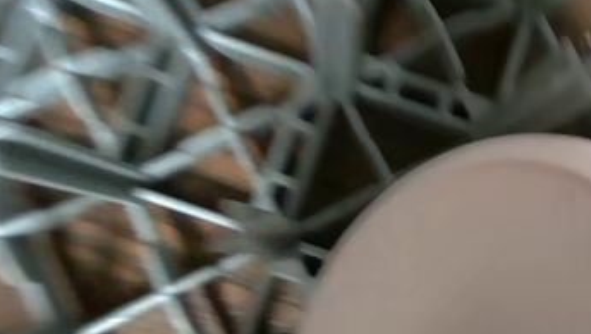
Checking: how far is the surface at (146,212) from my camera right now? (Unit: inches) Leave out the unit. 7.5
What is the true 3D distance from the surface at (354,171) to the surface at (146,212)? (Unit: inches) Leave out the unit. 2.7
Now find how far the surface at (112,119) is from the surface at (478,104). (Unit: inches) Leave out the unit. 4.7
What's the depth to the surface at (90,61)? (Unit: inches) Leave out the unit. 7.6
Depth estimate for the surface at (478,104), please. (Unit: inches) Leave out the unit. 7.2
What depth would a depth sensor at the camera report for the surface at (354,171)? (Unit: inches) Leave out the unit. 7.4
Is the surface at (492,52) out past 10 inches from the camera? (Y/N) N
